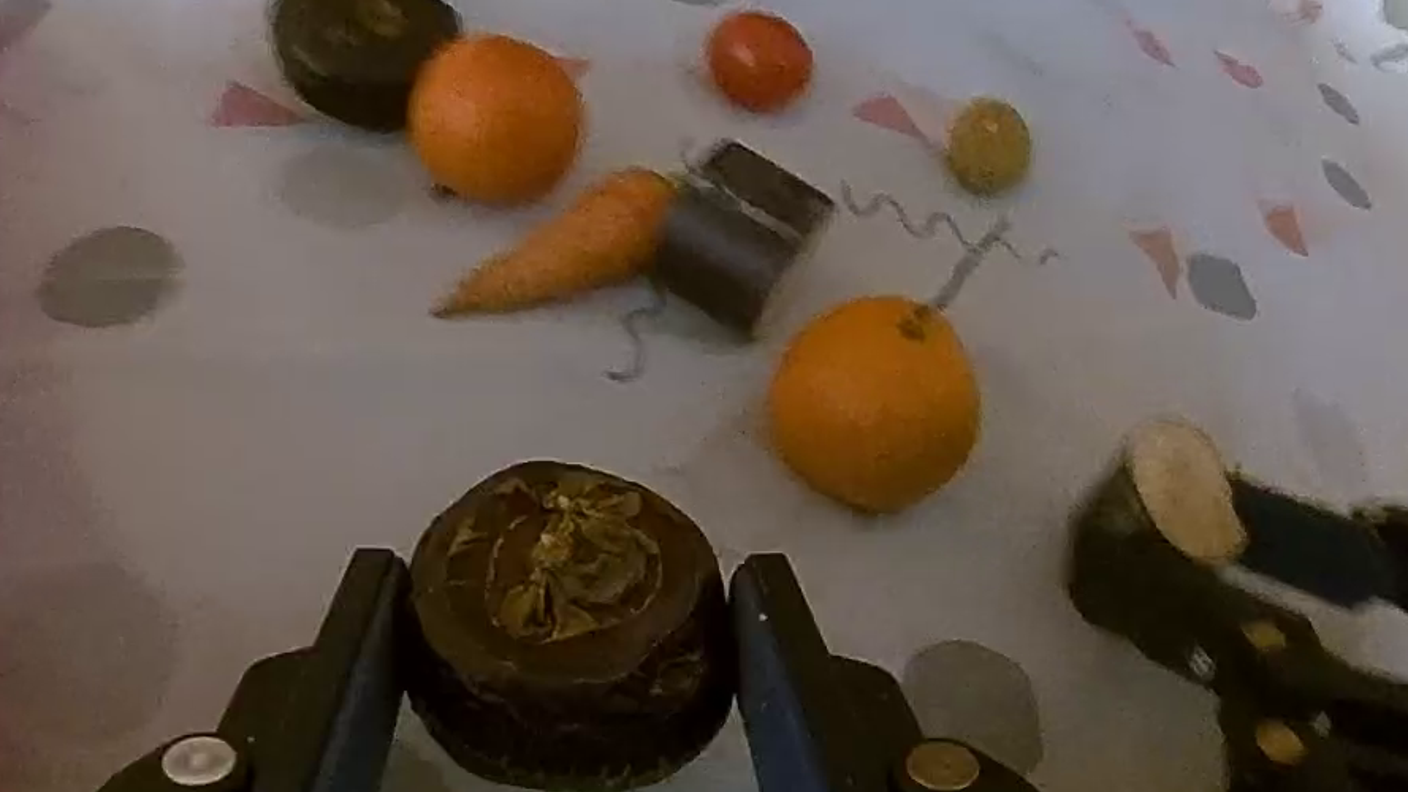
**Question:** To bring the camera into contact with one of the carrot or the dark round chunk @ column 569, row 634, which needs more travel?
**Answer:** the carrot

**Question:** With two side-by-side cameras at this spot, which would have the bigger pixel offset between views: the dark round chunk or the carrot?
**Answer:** the dark round chunk

